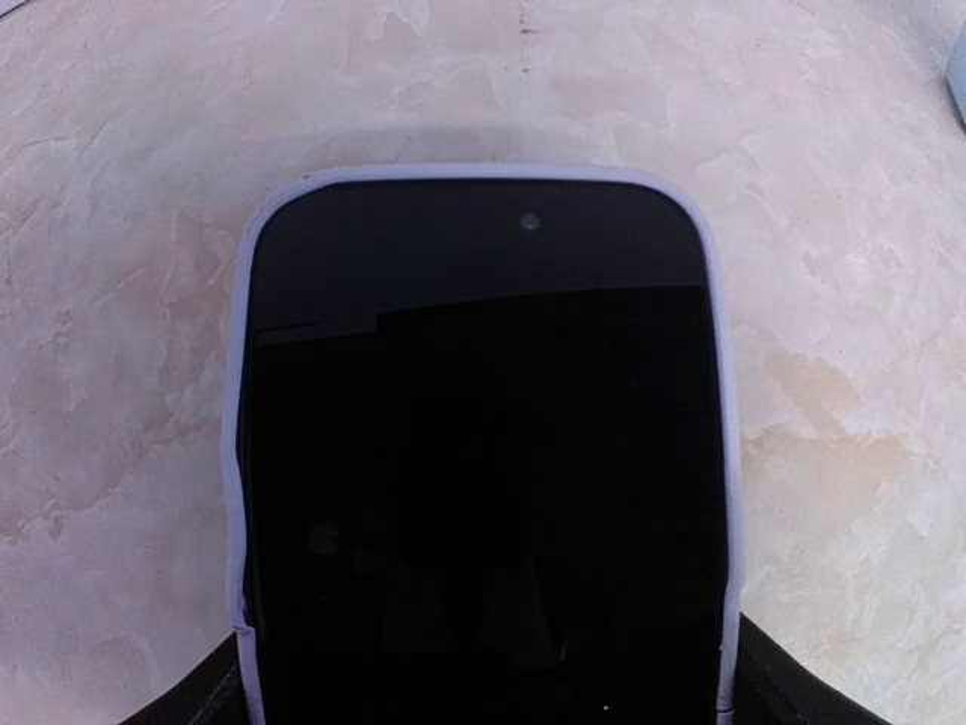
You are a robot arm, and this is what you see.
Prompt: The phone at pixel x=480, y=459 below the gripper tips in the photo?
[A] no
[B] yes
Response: [A]

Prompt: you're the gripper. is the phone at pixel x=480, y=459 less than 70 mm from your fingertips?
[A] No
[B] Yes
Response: [B]

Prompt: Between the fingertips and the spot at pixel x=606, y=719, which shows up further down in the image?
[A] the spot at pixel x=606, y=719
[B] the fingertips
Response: [A]

